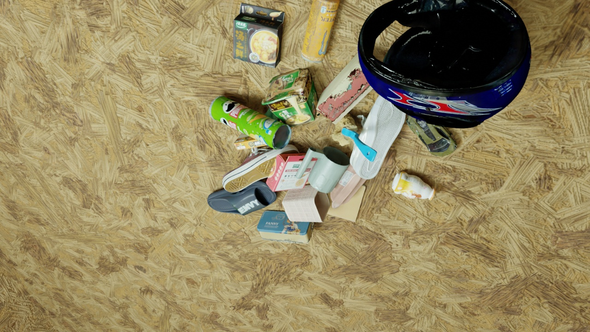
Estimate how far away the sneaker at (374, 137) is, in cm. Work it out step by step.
Edge pixels: (394, 105), (357, 175)
Real size parallel to the image plane ~ 19.9 cm
Apparent size = sqrt((394 - 357)**2 + (175 - 105)**2) = 79 px
Focal length ~ 420 px
Distance = focal length * real size / apparent size = 420 * 19.9 / 79 = 105.8 cm
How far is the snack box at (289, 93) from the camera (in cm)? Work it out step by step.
Edge pixels: (292, 70), (292, 125)
Real size parallel to the image plane ~ 13.8 cm
Apparent size = 125 - 70 = 55 px
Distance = focal length * real size / apparent size = 420 * 13.8 / 55 = 105.4 cm
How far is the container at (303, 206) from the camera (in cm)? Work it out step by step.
Edge pixels: (281, 203), (330, 203)
Real size parallel to the image plane ~ 14.3 cm
Apparent size = 330 - 281 = 49 px
Distance = focal length * real size / apparent size = 420 * 14.3 / 49 = 122.6 cm
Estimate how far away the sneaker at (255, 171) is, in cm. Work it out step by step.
Edge pixels: (222, 184), (297, 148)
Real size parallel to the image plane ~ 24.0 cm
Apparent size = sqrt((297 - 222)**2 + (184 - 148)**2) = 83 px
Distance = focal length * real size / apparent size = 420 * 24.0 / 83 = 121.4 cm
